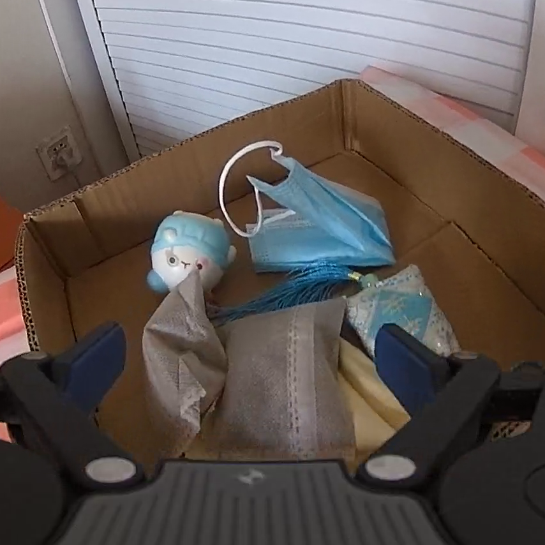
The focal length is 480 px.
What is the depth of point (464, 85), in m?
0.44
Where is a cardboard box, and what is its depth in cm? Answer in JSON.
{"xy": [523, 288], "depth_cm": 24.2}
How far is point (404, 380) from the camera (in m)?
0.12
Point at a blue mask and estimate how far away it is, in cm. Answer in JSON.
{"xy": [325, 222], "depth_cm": 25.4}
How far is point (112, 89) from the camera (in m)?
0.89
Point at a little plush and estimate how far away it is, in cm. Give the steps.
Position in the image: (190, 242)
Edge pixels: (151, 248), (230, 263)
Apparent size = √((230 − 151)² + (263 − 248)²) = 80 px
True size ≈ 4.6 cm
Depth = focal length × true size ÷ apparent size = 480 × 4.6 ÷ 80 = 27.6 cm
